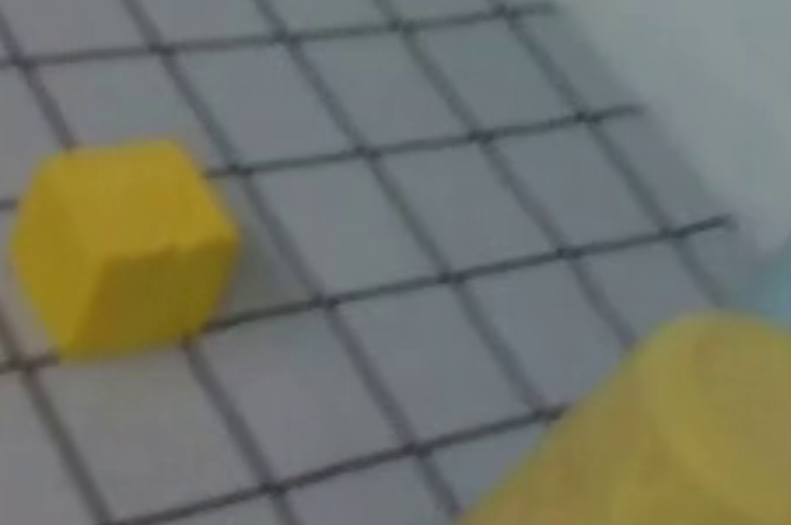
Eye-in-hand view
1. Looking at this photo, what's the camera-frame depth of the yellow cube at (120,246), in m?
about 0.469 m
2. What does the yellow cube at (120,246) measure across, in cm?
about 5.0 cm
